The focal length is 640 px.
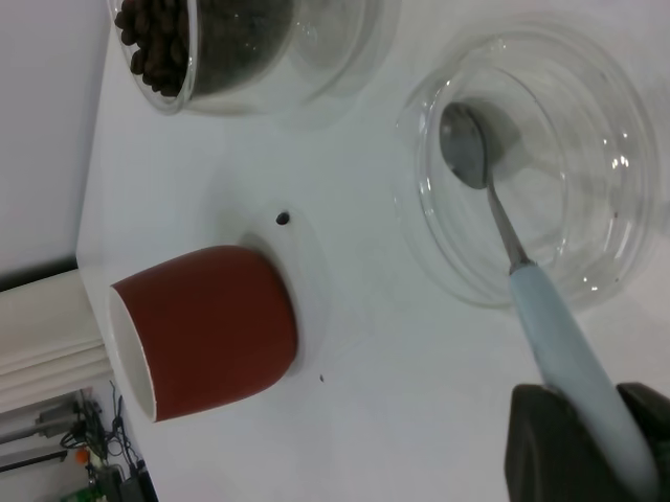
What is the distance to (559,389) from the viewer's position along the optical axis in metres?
0.119

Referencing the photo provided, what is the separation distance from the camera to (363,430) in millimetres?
331

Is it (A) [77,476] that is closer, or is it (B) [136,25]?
(B) [136,25]

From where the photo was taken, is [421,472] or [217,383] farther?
[217,383]

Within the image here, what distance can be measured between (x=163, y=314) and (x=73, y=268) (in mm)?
720

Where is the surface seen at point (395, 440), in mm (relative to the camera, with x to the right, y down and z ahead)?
(32, 88, 307)

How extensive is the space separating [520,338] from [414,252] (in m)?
0.057

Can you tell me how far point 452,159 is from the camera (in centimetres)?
21.1

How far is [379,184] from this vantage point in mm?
263

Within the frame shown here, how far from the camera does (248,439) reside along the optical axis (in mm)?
496

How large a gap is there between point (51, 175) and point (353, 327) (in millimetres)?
531

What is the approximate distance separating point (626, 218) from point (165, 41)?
0.166 meters

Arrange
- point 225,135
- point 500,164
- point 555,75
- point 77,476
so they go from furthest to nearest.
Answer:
point 77,476, point 225,135, point 500,164, point 555,75

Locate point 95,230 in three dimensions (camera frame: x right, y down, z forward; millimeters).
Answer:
(-285, -32, 782)

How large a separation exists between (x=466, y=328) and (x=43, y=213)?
27.13 inches

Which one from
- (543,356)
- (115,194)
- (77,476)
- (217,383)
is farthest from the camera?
(77,476)

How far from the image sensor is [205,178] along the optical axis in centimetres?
43.0

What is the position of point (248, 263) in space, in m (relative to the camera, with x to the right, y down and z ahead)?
(-0.046, 0.004, 0.365)

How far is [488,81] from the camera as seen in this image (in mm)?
199

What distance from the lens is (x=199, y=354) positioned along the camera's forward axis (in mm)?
335

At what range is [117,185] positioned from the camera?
0.637 m

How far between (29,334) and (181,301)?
26.26 inches
